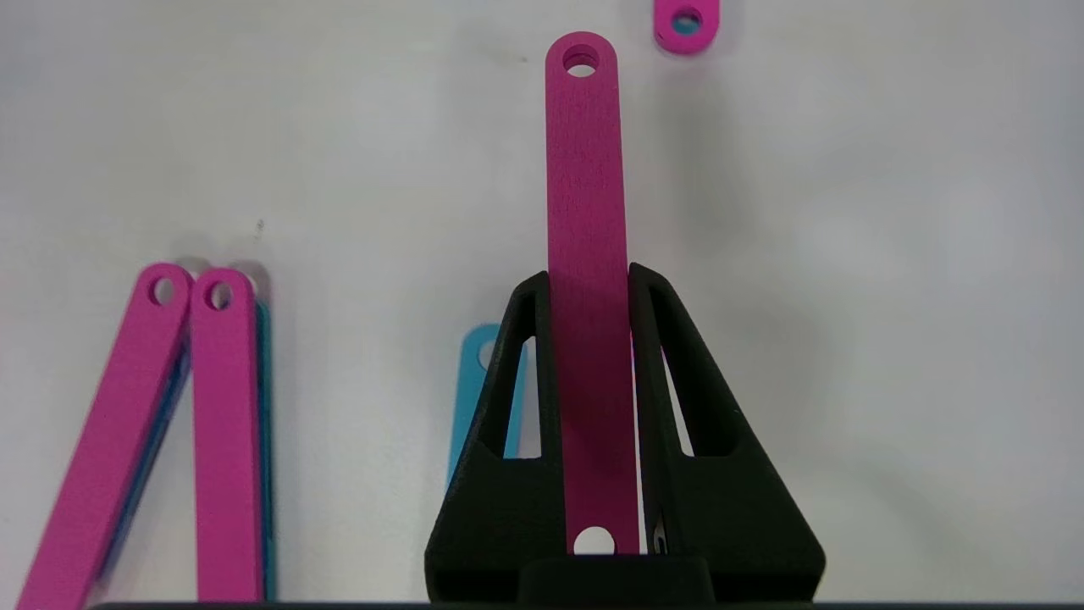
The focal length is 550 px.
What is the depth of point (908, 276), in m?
0.167
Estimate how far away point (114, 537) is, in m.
0.181
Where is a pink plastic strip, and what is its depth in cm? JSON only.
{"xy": [114, 437], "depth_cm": 17.5}
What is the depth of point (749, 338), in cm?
17.0
